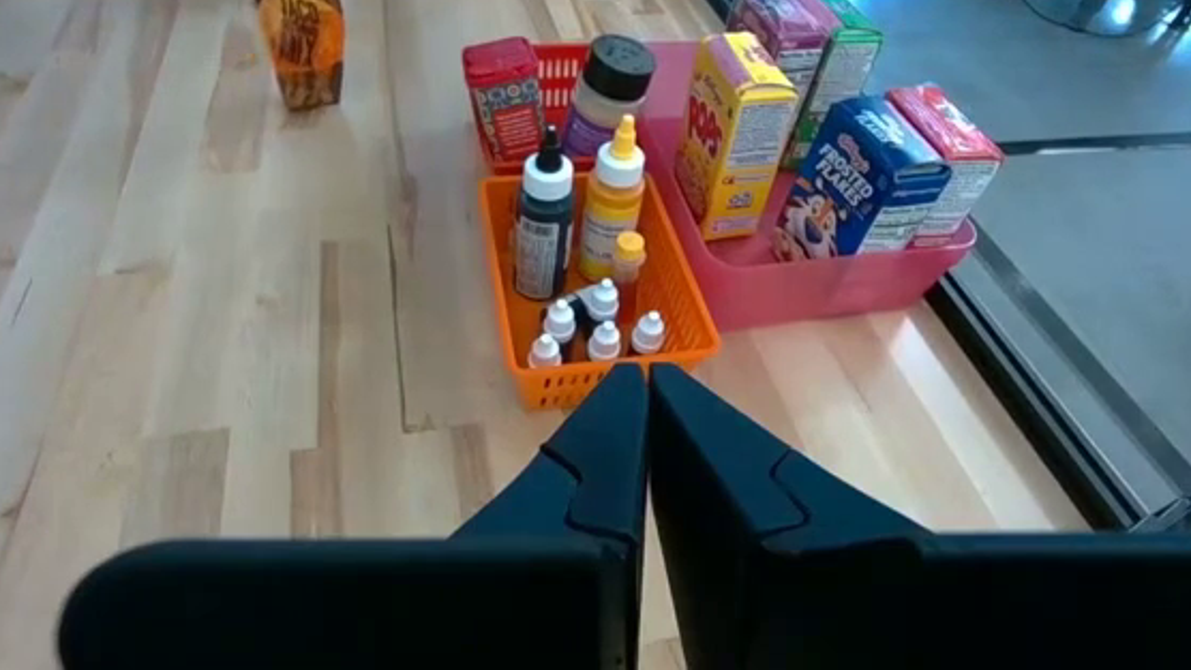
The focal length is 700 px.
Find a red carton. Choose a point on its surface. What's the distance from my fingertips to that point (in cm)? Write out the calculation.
Where the fingertips would meet: pixel (659, 400), depth ≈ 10.9 cm
Red carton: pixel (956, 138), depth ≈ 40.2 cm
Forward = object depth - fingertip depth = 40.2 - 10.9 = 29.3 cm
Right of the fingertips ≈ 20.1 cm
Down from the fingertips ≈ -10.2 cm
Distance = sqrt(forward^2 + right^2 + down^2) = sqrt(29.3^2 + 20.1^2 + (-10.2)^2) = 37.0 cm
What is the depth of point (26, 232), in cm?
44.0
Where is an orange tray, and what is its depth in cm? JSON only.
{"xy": [551, 388], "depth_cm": 37.1}
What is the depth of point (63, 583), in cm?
30.8
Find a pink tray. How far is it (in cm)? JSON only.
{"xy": [761, 292], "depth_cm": 42.2}
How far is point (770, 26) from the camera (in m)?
0.475
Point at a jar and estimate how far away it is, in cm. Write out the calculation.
Position in the image: (620, 69)
Opposite edges: (587, 154), (629, 39)
Size in the image = sqrt((629 - 587)^2 + (154 - 39)^2) = 122 px
Real size ≈ 7.8 cm
Distance = focal length * real size / size in the image = 700 * 7.8 / 122 = 44.8 cm
